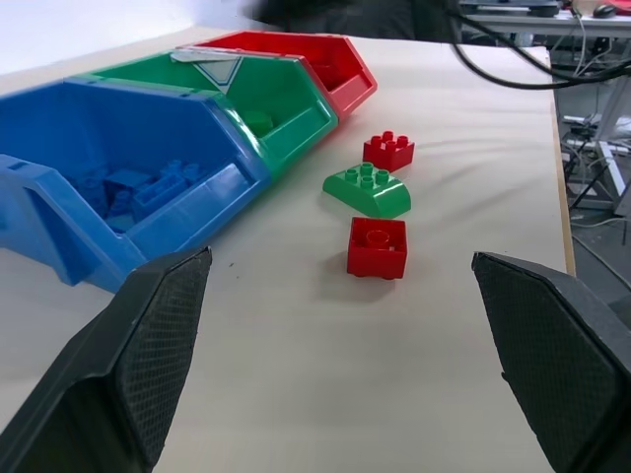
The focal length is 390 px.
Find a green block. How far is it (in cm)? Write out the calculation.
Pixel: (367, 187)
Opposite edges: (340, 172), (407, 210)
Span in pixels = sqrt((407 - 340)^2 + (210 - 172)^2) = 77 px
Actual span ≈ 5.7 cm
Distance from the camera = focal length * actual span / span in pixels = 390 * 5.7 / 77 = 28.9 cm
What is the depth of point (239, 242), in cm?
25.7
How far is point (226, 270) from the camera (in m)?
0.237
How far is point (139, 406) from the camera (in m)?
0.062
